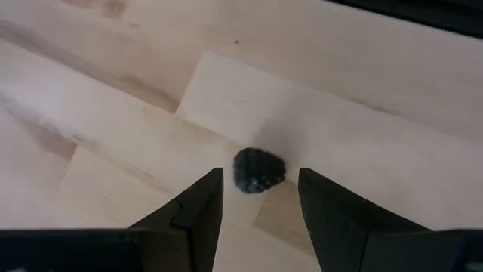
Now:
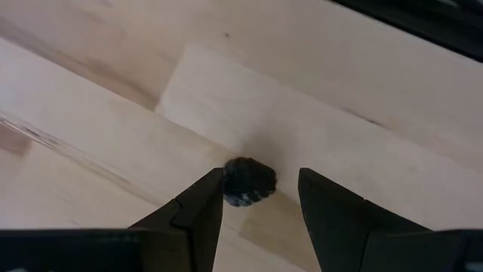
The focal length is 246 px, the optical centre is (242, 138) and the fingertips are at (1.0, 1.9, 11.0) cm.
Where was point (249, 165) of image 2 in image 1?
[258, 156]
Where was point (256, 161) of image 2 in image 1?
[265, 150]
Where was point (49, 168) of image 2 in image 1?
[90, 168]
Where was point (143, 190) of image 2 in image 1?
[164, 182]
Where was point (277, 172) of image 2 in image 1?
[286, 161]
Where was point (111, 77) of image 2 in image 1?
[140, 87]
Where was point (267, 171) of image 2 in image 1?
[276, 160]
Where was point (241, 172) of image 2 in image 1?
[250, 162]
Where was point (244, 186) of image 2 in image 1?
[254, 174]
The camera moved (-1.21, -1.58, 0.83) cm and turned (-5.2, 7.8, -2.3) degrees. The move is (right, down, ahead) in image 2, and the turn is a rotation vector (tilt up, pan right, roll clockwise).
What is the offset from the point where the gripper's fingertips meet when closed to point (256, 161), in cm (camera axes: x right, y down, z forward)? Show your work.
In image 1: (265, 150)
Lens distortion: small
Corrected for the turn = (265, 150) rotated by (5.2, -7.8, 2.3) degrees = (231, 128)
Parallax in y = 128 - 161 = -33 px
Pixels from centre = 128 - 138 = -10 px
Depth = (focal length * move down - pixels from centre * move ahead) / parallax = (246 * (-1.58) - (-10) * 0.83) / (-33) = (-388.68 - (-8.3)) / (-33) = -380.38 / (-33) = 11.5 cm
Right of the camera = (x - centre x) * depth / focal length = (256 - 242) * 11.5 / 246 = 0.7 cm
Down from the camera = (y - centre y) * depth / focal length = (161 - 138) * 11.5 / 246 = 1.1 cm
Offset = (right, down, depth) - fingertips = (0.7, 1.1, 11.5) - (1.0, 1.9, 11.0) = (-0.3, -0.8, 0.5) cm
Between the fingers? maybe
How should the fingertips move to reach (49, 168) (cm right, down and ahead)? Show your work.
In image 1: (90, 168)
Lens distortion: small
Corrected for the turn = (90, 168) rotated by (5.2, -7.8, 2.3) degrees = (40, 140)
Parallax in y = 140 - 168 = -28 px
Pixels from centre = 140 - 138 = 2 px
Depth = (focal length * move down - pixels from centre * move ahead) / parallax = (246 * (-1.58) - 2 * 0.83) / (-28) = (-388.68 - 1.66) / (-28) = -390.34 / (-28) = 13.9 cm
Right of the camera: about -11.1 cm
Down from the camera: about 1.7 cm
Offset = (right, down, depth) - fingertips = (-11.1, 1.7, 13.9) - (1.0, 1.9, 11.0) = (-12.1, -0.2, 2.9) cm
Between the fingers? no
